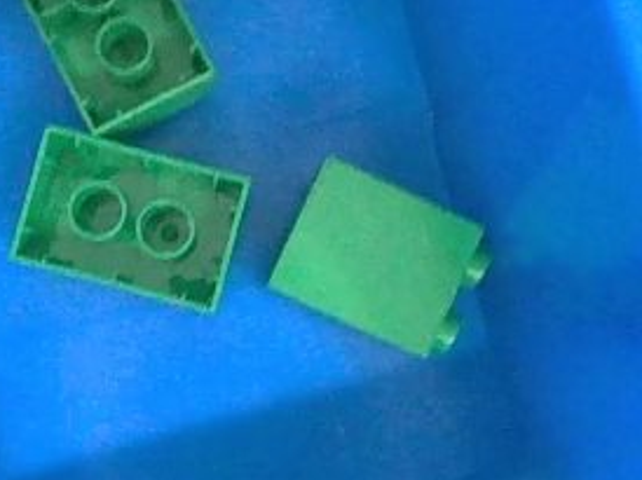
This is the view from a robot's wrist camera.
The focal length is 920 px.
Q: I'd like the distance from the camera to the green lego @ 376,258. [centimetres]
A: 20.0 centimetres
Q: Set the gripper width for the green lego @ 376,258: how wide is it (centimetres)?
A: 3.8 centimetres
